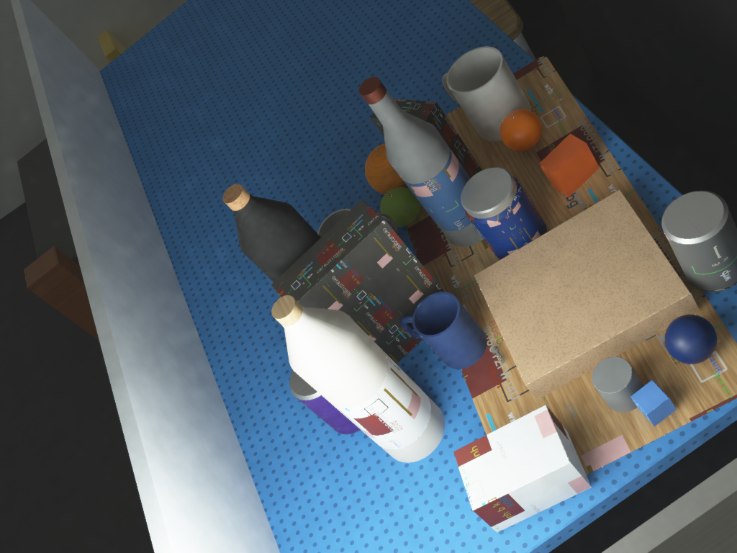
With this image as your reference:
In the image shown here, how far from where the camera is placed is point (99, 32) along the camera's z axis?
3665 millimetres

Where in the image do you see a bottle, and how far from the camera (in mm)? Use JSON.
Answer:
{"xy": [360, 379], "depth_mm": 1127}

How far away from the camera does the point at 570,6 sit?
259.8cm

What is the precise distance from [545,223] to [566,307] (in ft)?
0.597

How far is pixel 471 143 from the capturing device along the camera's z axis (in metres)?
1.534

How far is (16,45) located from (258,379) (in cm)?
259.8

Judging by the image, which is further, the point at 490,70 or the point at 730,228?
the point at 490,70

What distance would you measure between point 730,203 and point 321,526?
1.504 m

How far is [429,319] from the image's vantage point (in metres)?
1.308

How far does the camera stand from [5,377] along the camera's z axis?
345.4cm

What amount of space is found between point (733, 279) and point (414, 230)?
49.3cm

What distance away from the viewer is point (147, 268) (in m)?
1.601

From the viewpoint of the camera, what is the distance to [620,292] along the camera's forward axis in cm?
119.9

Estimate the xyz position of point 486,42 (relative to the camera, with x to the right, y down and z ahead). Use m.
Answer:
(0.195, -0.388, 1.651)

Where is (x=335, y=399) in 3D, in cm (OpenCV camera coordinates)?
(-3.8, 14.2, 114.7)

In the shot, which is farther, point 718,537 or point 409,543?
point 409,543

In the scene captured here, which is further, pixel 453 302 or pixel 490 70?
pixel 490 70

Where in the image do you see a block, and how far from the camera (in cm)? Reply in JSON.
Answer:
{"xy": [653, 402], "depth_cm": 110.7}

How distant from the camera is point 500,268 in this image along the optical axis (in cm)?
131.5
